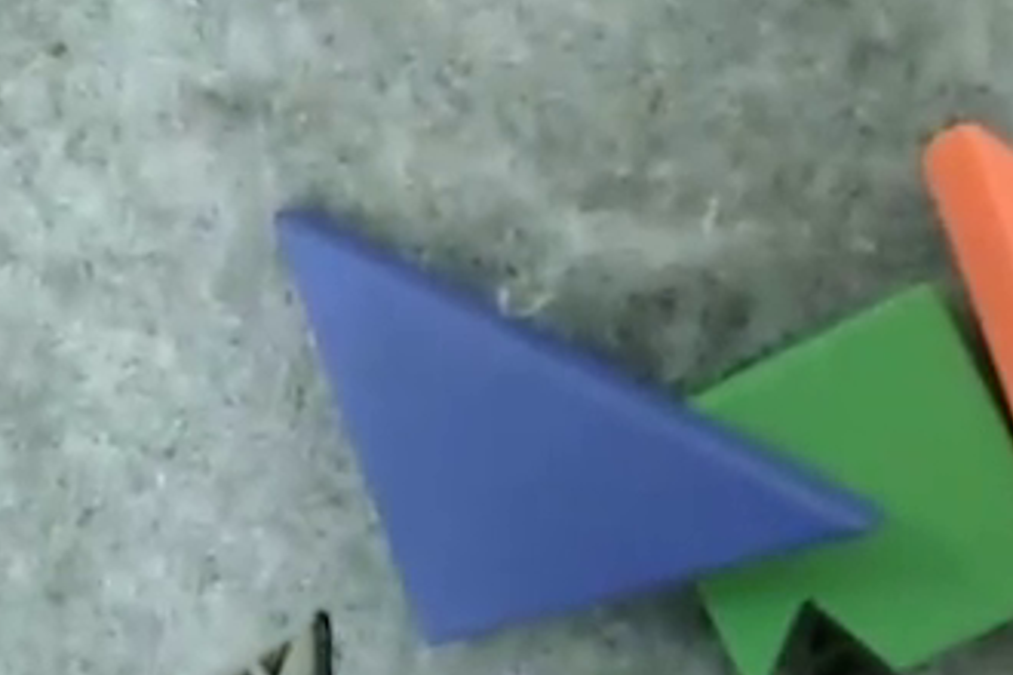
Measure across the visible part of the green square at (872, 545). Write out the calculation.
True span ~ 3.5 cm
Endpoints: (782, 348), (925, 661)
Span in the image = sqrt((925 - 782)**2 + (661 - 348)**2) = 344 px
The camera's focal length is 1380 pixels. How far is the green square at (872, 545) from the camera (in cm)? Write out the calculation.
Depth = focal length * true span / span in the image = 1380 * 3.5 / 344 = 14.0 cm
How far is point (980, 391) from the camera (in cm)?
14.2
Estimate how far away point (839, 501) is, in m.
0.130
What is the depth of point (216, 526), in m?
0.155
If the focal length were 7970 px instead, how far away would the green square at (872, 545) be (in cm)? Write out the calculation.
Depth = focal length * true span / span in the image = 7970 * 3.5 / 344 = 81.1 cm
